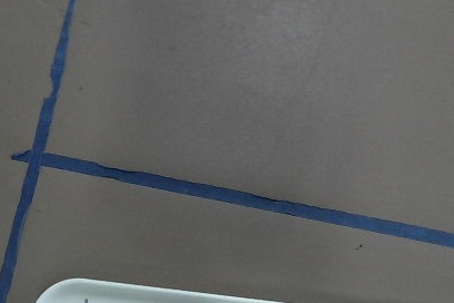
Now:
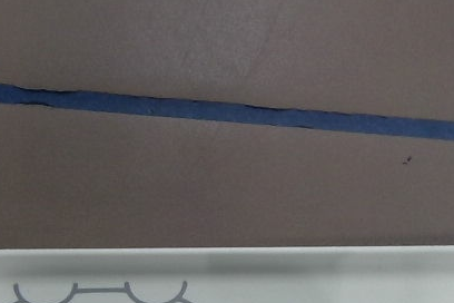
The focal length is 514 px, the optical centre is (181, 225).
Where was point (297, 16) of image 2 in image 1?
[299, 132]
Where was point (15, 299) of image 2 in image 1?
out of view
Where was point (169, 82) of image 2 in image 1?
[201, 172]
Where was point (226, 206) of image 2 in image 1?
[228, 264]
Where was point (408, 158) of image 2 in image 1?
[361, 245]
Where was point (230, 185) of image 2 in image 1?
[234, 250]
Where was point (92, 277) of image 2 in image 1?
[135, 301]
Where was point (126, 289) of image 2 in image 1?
out of view
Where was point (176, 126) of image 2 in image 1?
[202, 204]
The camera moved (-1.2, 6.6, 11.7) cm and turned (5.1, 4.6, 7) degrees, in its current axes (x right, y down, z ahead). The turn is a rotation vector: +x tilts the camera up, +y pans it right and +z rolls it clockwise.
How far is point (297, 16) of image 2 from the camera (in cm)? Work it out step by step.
In image 1: (299, 132)
Lens distortion: small
Corrected for the turn = (299, 132) rotated by (-5.1, -4.6, -7) degrees = (246, 169)
Parallax in y = 169 − 16 = 153 px
Pixels from centre = 169 − 225 = -56 px
Depth = (focal length × move down − pixels from centre × move ahead) ÷ parallax = (514 × 6.6 − (-56) × 11.7) ÷ 153 = (3392.4 − (-655.2)) ÷ 153 = 4047.6 ÷ 153 = 26.5 cm
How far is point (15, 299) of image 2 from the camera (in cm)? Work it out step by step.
In image 1: out of view, so can't triangulate
Estimated depth ≈ 23.1 cm
